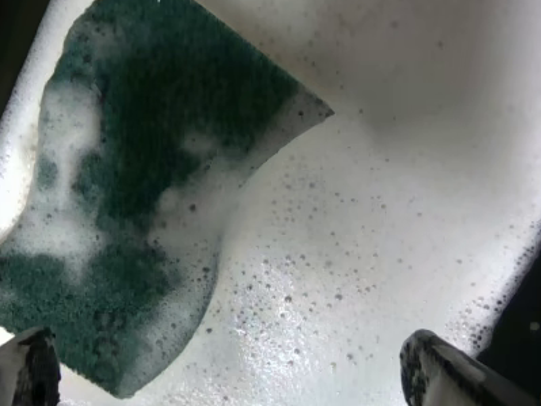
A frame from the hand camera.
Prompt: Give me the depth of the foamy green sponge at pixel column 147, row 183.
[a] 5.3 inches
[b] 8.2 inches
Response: [a] 5.3 inches

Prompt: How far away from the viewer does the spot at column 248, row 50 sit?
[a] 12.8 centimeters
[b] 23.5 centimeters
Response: [a] 12.8 centimeters

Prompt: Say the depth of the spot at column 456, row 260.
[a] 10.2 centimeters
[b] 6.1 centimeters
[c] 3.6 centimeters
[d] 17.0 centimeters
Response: [d] 17.0 centimeters

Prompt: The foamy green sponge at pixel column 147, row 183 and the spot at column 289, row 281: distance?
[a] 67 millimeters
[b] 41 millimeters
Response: [a] 67 millimeters

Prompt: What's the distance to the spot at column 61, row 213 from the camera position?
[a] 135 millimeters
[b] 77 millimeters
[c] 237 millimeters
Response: [a] 135 millimeters

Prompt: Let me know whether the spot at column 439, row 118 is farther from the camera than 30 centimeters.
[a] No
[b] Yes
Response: [a] No

